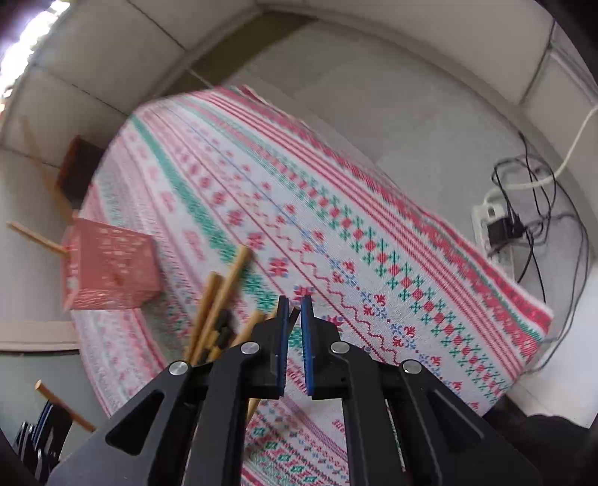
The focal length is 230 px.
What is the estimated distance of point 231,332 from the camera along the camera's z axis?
0.172 meters

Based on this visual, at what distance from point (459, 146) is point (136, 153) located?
0.596 m

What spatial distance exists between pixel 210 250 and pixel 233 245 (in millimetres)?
24

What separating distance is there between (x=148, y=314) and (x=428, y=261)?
275 millimetres

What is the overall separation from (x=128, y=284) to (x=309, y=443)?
209 mm

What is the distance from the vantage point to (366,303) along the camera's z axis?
0.142 m

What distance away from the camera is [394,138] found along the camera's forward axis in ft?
1.320

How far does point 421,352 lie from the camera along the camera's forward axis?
0.403ft

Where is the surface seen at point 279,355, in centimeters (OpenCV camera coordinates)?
(-0.6, 3.9, 7.7)

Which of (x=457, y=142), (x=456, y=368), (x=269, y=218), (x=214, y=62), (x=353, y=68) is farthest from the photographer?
(x=214, y=62)

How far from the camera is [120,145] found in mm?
302

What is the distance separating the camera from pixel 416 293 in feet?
0.426

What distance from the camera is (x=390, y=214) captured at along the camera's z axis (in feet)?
0.472

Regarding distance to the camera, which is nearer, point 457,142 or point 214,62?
point 457,142

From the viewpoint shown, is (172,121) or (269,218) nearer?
(269,218)

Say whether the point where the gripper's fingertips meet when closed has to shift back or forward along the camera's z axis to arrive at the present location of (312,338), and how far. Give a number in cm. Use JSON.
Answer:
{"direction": "back", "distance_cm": 4.4}

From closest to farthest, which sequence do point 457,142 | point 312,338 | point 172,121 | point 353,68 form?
1. point 312,338
2. point 172,121
3. point 457,142
4. point 353,68

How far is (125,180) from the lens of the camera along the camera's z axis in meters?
0.279

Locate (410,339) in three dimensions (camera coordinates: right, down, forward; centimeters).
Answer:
(7.4, 5.9, 12.7)

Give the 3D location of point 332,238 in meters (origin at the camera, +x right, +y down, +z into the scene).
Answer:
(0.025, -0.006, 0.156)

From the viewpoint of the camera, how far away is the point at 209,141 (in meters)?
0.217

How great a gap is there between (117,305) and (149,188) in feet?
0.491

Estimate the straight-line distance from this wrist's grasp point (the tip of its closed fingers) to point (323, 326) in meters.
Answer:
0.036

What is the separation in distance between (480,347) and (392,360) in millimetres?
65

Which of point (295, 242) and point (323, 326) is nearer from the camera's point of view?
point (323, 326)

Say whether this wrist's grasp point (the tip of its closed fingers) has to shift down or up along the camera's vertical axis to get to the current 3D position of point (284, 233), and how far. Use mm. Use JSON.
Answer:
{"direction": "up", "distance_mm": 47}

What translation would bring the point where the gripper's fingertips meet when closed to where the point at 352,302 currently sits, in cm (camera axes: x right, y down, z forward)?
(3.6, -0.1, 1.6)
